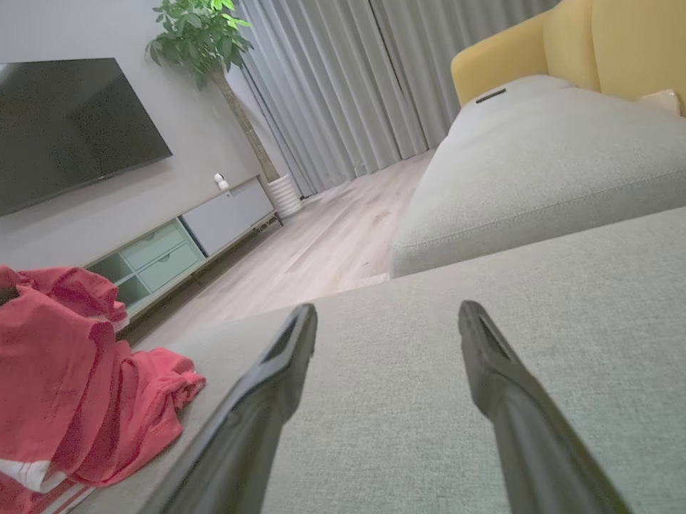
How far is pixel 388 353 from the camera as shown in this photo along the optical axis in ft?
0.892

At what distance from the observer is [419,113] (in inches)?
139.04

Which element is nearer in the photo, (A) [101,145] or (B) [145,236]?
(B) [145,236]

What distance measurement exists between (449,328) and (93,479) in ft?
1.058

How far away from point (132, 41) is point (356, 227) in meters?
2.372

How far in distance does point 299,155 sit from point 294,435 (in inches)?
164.33

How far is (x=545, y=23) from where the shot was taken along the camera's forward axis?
2065 millimetres

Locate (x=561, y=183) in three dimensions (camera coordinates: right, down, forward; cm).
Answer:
(33.0, -11.3, 50.9)

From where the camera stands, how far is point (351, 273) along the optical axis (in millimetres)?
1545

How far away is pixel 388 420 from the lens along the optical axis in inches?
8.22

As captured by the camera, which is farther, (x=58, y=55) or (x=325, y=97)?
(x=325, y=97)

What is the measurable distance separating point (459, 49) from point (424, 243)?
3.293 meters

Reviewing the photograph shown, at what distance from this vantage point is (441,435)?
18.2cm

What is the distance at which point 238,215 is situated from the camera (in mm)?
2888

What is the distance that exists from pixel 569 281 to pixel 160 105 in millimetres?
3421

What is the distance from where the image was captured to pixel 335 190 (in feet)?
12.713

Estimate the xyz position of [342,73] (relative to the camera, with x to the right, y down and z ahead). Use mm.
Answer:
(7, -1798, 3628)

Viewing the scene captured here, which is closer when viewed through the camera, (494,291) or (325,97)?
(494,291)

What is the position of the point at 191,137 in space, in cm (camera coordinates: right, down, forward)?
(-126.8, -100.7, 321.7)

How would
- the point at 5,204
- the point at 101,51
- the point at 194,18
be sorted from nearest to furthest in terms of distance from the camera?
the point at 5,204 < the point at 101,51 < the point at 194,18

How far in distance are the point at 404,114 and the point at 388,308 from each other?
3.598 meters

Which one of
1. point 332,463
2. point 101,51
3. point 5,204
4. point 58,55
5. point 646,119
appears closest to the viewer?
point 332,463

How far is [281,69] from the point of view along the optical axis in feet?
12.569
